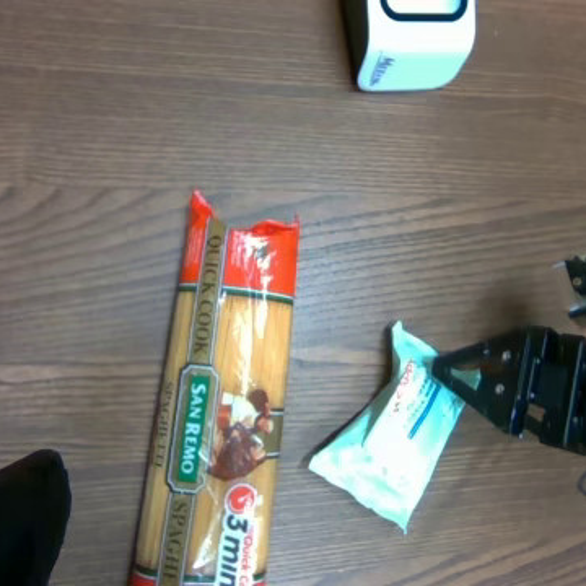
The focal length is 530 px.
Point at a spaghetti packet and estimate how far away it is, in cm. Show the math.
Location: (207, 510)
Edge pixels: (161, 388), (282, 407)
Span in the image = √((282 - 161)² + (407 - 388)²) = 122 px
Actual span ≈ 8.0 cm
Depth = focal length · actual span / span in the image = 530 · 8.0 / 122 = 34.8 cm
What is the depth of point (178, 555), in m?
0.32
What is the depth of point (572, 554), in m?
0.43
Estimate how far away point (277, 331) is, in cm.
36.6
